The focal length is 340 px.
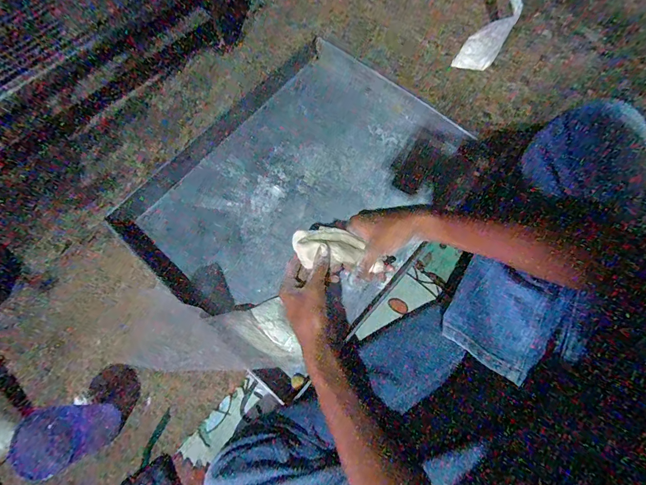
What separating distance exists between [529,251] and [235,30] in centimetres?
65.0

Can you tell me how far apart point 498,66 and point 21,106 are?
33.38 inches

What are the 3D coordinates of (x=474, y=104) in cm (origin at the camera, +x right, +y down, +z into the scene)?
(28.6, -25.9, 64.5)

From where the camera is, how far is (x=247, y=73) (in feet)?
2.23

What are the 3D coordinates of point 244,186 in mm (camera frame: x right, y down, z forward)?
(-137, -99, 601)

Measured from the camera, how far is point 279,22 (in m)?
0.68

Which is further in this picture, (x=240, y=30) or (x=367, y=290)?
(x=240, y=30)

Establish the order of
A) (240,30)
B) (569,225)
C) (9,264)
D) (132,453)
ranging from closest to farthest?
1. (569,225)
2. (132,453)
3. (9,264)
4. (240,30)

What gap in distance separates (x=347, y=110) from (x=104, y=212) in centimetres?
46.6

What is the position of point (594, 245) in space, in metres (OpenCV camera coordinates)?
(0.317, 0.004, 0.400)

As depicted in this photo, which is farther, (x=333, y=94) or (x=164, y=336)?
(x=333, y=94)

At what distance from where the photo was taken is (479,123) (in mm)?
637

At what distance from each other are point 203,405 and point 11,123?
1.830ft

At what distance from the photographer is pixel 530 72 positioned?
0.64 meters

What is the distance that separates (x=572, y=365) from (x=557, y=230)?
0.522 feet

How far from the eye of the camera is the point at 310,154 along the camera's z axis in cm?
61.5

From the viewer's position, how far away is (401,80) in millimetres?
678

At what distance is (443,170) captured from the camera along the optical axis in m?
0.57

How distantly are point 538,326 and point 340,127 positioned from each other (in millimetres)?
439

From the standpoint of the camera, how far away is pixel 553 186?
0.43 meters

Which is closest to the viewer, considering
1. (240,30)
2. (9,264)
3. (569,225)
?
(569,225)

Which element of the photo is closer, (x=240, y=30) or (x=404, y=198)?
(x=404, y=198)

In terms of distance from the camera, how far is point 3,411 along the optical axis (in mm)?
475
